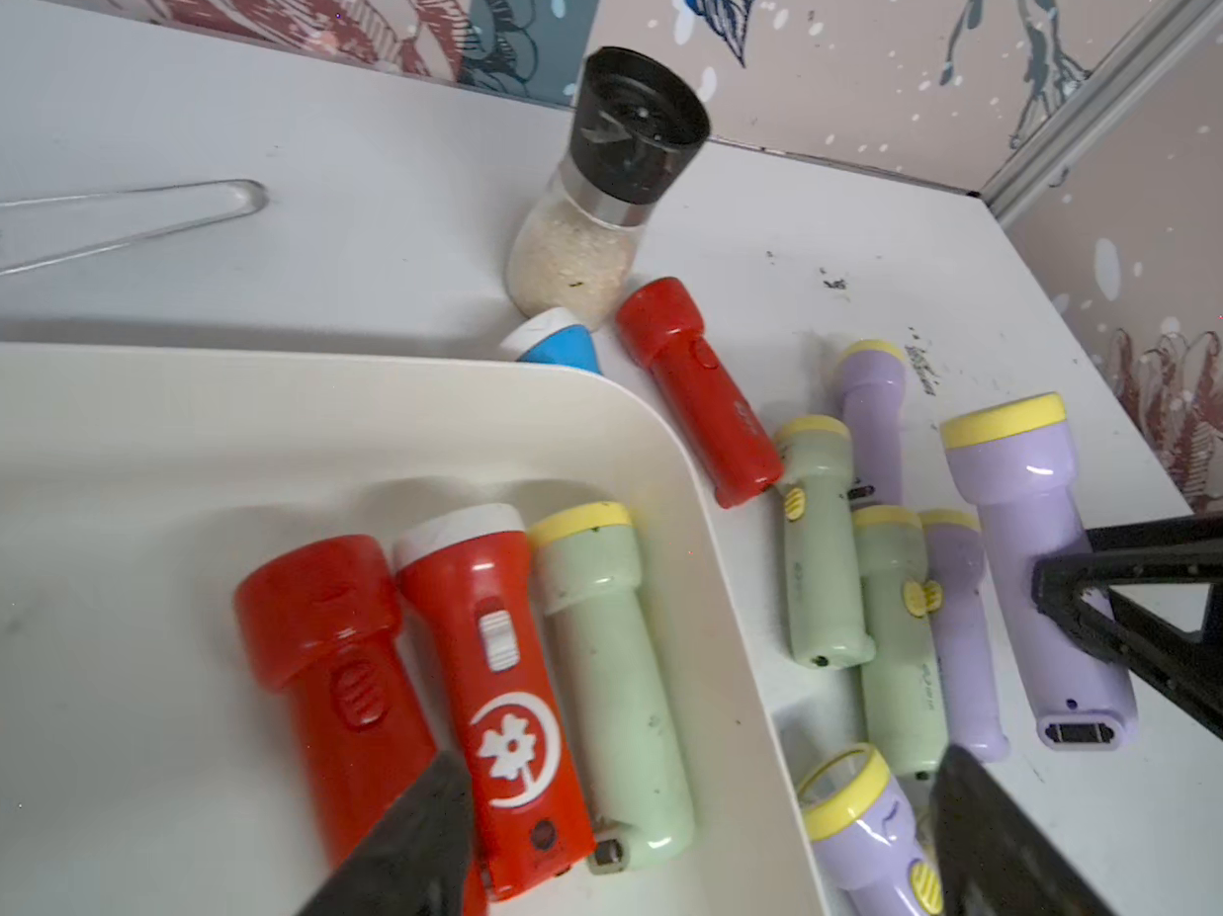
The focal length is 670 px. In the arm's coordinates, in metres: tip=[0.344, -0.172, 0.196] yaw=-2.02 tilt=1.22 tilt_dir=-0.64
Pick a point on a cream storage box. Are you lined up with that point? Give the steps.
Cream storage box: pixel (58, 455)
Spot straight below the gripper: (439, 901)
Gap right in the picture ≈ -0.143 m
Gap up in the picture ≈ 0.093 m
Picture right, in the arm's axes = (cos(yaw), sin(yaw)) = (cos(-2.02), sin(-2.02)) = (-0.434, -0.901)
Picture up, in the arm's axes = (-sin(yaw), cos(yaw)) = (0.901, -0.434)
Move = gap right · picture right + gap up · picture up = -0.143 · (-0.434, -0.901) + 0.093 · (0.901, -0.434) = (0.146, 0.088) m
New position = tip + move = (0.344, -0.172) + (0.146, 0.088) = (0.490, -0.084) m
Distance to move = √(0.146² + 0.088²) = 0.170 m
Lined up (within 0.02 m)? 0.170 ≥ 0.02, so no
